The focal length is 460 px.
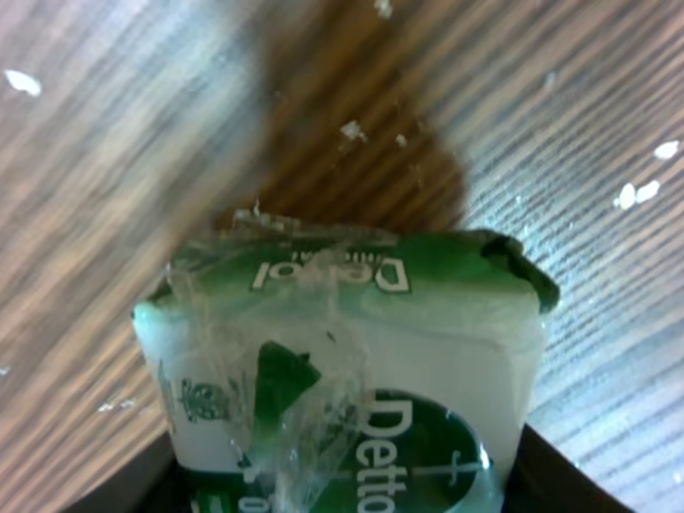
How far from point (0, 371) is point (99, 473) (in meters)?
0.038

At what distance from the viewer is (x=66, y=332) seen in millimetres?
99

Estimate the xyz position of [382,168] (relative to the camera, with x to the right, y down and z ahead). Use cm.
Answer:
(0.7, -1.6, 8.3)

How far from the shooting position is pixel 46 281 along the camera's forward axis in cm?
9.3

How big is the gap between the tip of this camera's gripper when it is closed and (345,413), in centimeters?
3.8

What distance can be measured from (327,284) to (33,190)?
2.41 inches

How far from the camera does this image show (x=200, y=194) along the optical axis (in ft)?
0.277

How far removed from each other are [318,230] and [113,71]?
0.138 feet

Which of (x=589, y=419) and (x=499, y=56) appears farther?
(x=589, y=419)

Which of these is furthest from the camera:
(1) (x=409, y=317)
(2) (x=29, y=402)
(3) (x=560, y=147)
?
(2) (x=29, y=402)

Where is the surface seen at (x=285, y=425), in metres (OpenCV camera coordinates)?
(-0.007, 0.022, 0.060)

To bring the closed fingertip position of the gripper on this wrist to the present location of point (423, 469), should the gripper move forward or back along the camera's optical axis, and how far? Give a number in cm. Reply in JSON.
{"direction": "back", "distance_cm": 3.2}

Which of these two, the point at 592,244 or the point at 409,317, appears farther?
the point at 592,244

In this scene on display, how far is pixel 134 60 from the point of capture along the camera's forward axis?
0.074 meters

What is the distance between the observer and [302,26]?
72 mm

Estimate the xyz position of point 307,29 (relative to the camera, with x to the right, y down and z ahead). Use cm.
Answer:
(-0.5, -3.5, 7.2)

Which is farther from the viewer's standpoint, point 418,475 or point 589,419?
point 589,419

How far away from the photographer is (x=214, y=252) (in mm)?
69

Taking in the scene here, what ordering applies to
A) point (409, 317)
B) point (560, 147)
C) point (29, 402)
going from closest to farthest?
1. point (409, 317)
2. point (560, 147)
3. point (29, 402)

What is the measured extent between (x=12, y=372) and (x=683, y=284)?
14.7 centimetres

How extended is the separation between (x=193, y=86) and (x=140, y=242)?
0.032m

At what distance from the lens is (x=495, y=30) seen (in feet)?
0.236

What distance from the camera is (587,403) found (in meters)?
0.111

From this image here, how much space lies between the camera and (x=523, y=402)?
0.063m

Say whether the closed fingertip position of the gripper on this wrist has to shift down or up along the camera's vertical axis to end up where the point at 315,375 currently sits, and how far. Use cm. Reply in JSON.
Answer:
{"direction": "up", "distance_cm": 1.9}

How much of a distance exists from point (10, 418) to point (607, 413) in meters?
0.145

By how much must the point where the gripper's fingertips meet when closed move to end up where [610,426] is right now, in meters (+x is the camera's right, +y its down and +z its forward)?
(0.067, 0.008, 0.020)
